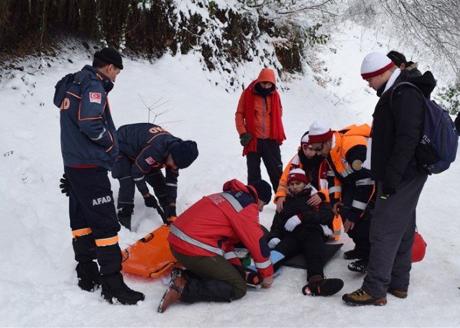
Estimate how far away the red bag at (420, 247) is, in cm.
356.1
